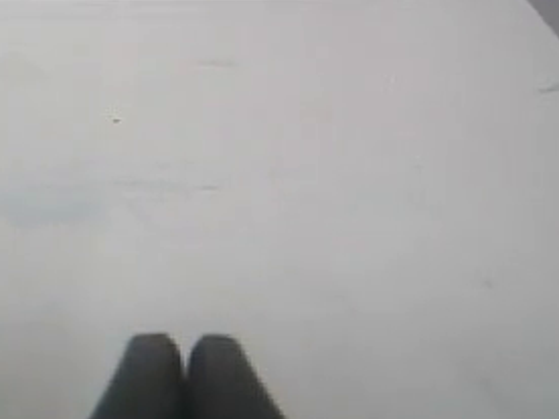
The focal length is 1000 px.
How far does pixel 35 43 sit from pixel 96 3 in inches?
3.21

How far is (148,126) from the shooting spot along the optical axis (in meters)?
0.555

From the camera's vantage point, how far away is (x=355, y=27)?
2.266ft

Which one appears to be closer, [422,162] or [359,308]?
[359,308]

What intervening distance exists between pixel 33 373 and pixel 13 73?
27.2 centimetres

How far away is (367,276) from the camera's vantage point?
0.454 metres

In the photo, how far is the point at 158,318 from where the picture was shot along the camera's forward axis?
417 mm

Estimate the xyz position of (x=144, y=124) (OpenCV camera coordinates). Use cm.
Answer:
(-7.6, -4.8, 55.7)

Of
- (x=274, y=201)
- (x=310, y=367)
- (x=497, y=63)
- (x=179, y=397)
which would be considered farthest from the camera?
(x=497, y=63)

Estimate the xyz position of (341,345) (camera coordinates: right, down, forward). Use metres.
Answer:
(0.024, 0.055, 0.413)

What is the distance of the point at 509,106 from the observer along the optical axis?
604 millimetres

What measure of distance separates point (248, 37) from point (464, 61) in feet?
0.462

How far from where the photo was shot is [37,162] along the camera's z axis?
514 millimetres

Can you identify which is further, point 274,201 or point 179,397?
point 274,201

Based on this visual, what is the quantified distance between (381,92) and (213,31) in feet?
0.433

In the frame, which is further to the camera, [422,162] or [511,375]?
[422,162]

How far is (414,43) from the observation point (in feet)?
2.208

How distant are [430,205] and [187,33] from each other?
0.792 ft

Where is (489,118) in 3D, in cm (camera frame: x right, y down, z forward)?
(11.9, -5.3, 58.7)

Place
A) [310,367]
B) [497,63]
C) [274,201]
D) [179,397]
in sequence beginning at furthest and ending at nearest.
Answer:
[497,63]
[274,201]
[310,367]
[179,397]

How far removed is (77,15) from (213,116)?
17.6 centimetres

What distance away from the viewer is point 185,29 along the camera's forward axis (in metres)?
0.672

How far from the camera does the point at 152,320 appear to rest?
1.362ft
